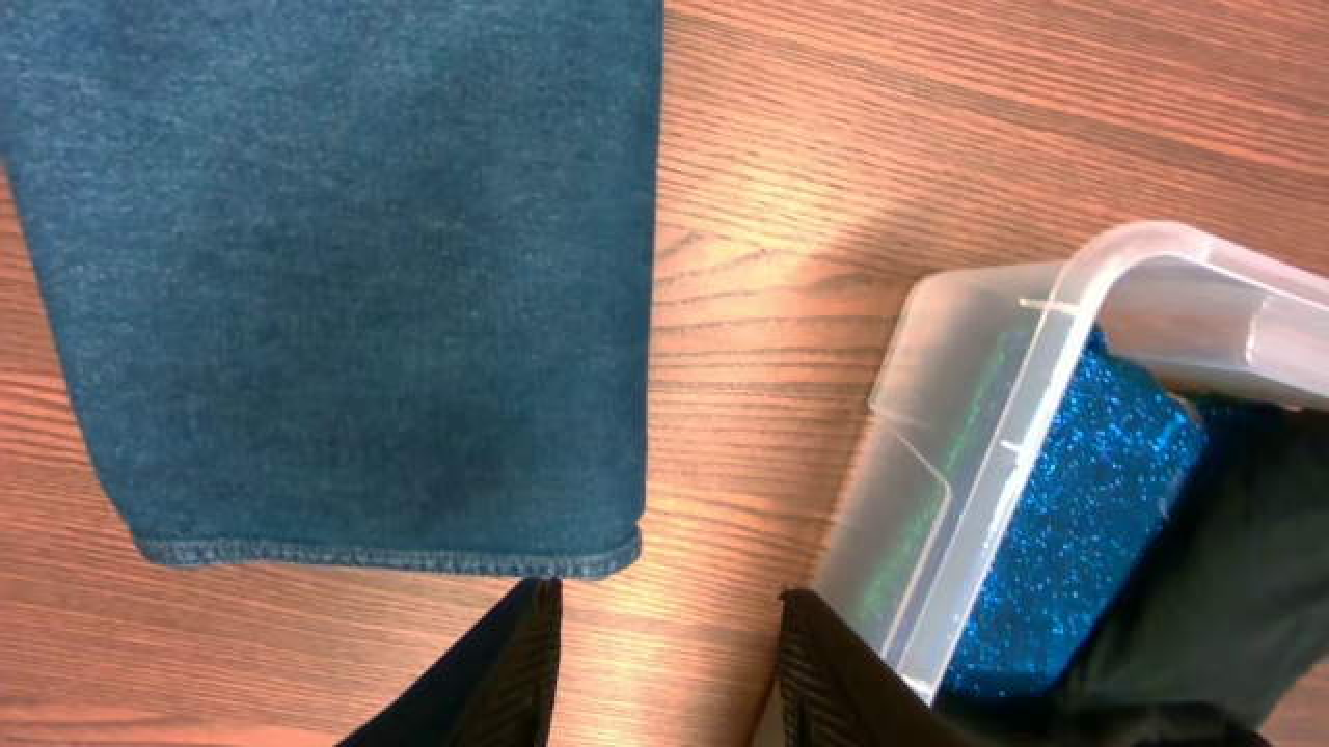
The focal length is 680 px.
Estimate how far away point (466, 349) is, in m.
0.25
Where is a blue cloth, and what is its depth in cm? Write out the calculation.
Position in the image: (335, 183)
Opposite edges: (42, 288), (648, 288)
Apparent size = 648 − 42 = 606 px
Physical size ≈ 22.4 cm
Distance from the camera = focal length × physical size / apparent size = 680 × 22.4 / 606 = 25.1 cm
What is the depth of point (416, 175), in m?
0.24
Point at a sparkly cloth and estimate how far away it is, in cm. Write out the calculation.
Position in the image: (1124, 445)
Opposite edges: (1011, 696), (1153, 377)
Apparent size = √((1153 − 1011)² + (696 − 377)²) = 349 px
Physical size ≈ 15.3 cm
Distance from the camera = focal length × physical size / apparent size = 680 × 15.3 / 349 = 29.8 cm
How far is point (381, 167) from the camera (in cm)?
23.6
